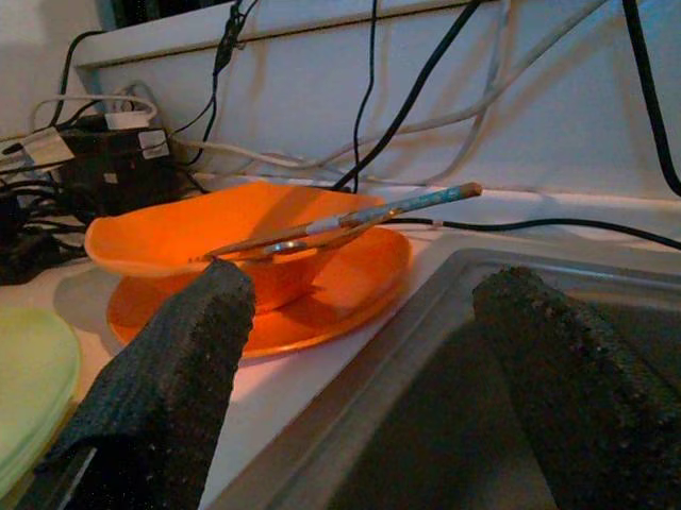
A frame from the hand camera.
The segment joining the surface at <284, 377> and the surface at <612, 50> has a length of 31.6 centimetres.
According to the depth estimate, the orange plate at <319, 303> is 29.1 centimetres from the camera.
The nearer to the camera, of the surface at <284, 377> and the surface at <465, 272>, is the surface at <284, 377>.
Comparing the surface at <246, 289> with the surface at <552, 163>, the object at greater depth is the surface at <552, 163>.
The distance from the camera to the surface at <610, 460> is 6.3 centimetres.
